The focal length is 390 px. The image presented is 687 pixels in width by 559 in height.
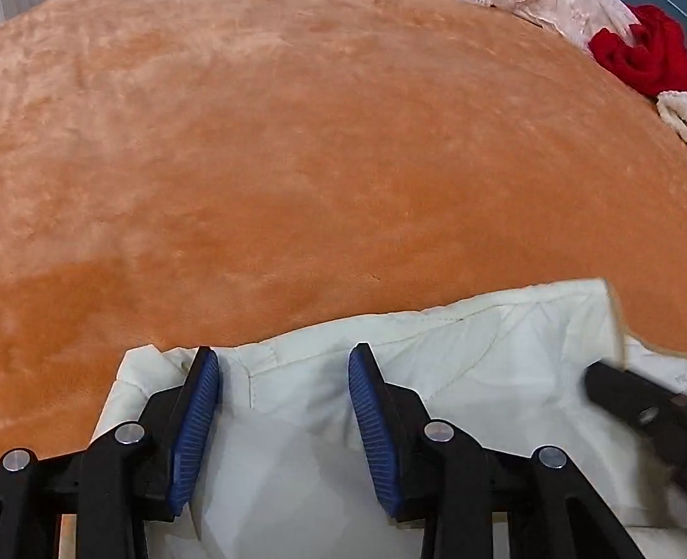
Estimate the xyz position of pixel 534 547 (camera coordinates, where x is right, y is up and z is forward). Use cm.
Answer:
(3.7, -4.9, 5.4)

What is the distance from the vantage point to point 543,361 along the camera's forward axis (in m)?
0.14

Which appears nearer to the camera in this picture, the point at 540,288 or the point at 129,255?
the point at 129,255

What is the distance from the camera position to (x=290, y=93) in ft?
0.77

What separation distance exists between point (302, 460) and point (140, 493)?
51 millimetres

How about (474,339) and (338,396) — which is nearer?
(338,396)

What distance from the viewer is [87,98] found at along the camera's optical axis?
0.20m

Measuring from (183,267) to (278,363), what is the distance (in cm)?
5.5

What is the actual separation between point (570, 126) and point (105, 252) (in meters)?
0.40

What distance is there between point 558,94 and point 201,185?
42.9 centimetres

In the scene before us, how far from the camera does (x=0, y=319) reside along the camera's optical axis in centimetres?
10.7

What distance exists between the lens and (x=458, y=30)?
17.61 inches

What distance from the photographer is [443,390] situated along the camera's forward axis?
127mm

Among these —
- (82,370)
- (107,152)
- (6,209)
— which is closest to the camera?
(82,370)

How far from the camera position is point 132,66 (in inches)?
8.98

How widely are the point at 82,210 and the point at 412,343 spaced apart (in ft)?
0.49

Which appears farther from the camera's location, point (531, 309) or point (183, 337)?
point (531, 309)

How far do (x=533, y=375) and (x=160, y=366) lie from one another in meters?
0.13

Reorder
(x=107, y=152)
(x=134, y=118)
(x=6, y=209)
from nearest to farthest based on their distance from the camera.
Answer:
(x=6, y=209) → (x=107, y=152) → (x=134, y=118)

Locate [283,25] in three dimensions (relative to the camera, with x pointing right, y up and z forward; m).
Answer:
(-0.050, 0.246, 0.321)

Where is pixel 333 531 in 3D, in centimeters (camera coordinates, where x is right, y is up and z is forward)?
(0.0, -6.7, 9.0)

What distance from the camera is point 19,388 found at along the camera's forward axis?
9.6 cm

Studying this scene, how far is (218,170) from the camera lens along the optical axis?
7.00 inches
